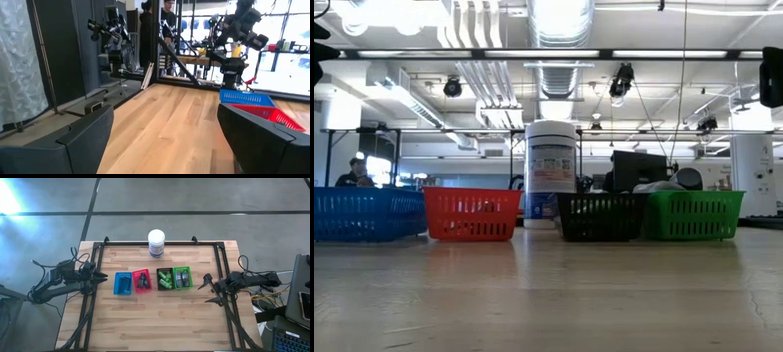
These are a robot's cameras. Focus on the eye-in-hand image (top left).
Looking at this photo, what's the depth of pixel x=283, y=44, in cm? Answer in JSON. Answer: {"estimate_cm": 345.7}
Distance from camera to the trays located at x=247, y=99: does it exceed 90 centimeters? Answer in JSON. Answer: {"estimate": false}
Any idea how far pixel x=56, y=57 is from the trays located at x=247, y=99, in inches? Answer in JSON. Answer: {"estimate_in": 89.6}
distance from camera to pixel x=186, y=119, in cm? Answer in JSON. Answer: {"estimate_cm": 48.6}
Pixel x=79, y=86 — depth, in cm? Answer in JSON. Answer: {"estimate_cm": 250.8}
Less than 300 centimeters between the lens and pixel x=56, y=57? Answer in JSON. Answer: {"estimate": true}
